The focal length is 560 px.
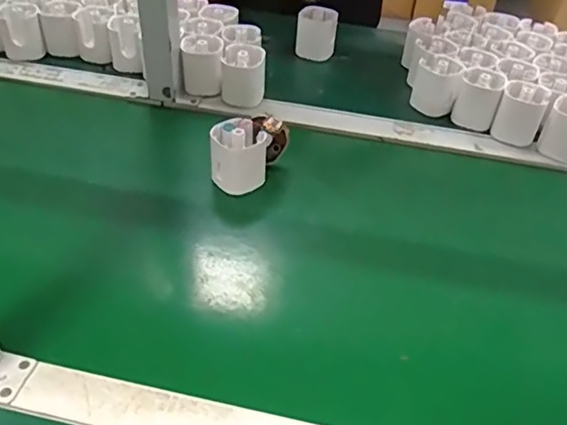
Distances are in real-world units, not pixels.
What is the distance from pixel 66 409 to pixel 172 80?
455mm

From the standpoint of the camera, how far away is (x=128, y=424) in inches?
16.57

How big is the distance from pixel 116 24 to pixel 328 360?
537 millimetres

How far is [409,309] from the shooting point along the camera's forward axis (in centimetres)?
63.9

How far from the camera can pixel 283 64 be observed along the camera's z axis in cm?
89.6

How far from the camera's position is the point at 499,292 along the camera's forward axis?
63.8 centimetres

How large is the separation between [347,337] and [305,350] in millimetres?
50

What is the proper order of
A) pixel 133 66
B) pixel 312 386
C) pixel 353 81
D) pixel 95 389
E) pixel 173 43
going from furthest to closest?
1. pixel 353 81
2. pixel 133 66
3. pixel 173 43
4. pixel 312 386
5. pixel 95 389

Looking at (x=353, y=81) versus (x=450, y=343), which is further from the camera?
(x=353, y=81)

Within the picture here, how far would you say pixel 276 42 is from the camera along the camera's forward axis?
0.884 meters

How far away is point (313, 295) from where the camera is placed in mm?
612

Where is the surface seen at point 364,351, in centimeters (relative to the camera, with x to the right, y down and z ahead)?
(9.1, 15.6, 63.5)

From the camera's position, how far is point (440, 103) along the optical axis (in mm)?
763

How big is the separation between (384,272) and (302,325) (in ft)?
0.356

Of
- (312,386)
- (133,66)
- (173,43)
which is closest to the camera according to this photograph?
(312,386)

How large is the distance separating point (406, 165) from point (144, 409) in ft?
2.069

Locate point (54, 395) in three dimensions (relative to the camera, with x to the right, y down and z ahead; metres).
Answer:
(-0.176, 0.141, 0.433)

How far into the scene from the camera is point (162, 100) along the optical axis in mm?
761

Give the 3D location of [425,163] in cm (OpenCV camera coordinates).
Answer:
(22.9, -7.9, 90.4)

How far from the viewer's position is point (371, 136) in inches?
29.08

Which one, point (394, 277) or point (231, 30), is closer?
point (394, 277)

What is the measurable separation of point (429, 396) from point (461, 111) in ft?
1.216

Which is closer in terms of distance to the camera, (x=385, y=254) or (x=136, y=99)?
(x=385, y=254)
